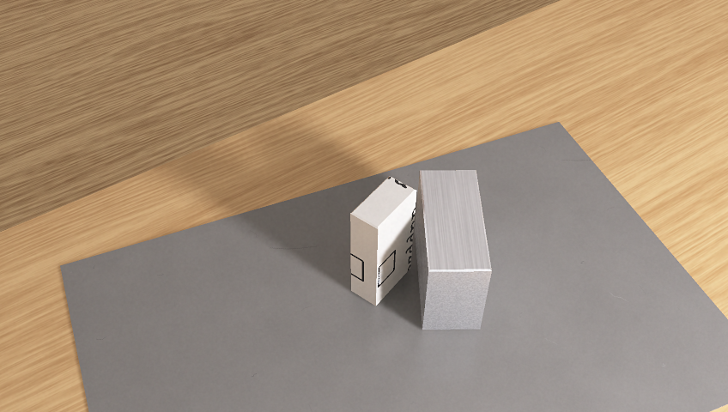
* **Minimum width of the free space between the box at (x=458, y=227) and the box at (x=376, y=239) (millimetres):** 4 millimetres
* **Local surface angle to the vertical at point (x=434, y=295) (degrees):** 0°
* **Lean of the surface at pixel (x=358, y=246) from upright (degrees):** 0°
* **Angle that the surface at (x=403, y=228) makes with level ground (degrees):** 90°
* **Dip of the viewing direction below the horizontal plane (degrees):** 48°
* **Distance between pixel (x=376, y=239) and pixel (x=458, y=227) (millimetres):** 45 millimetres
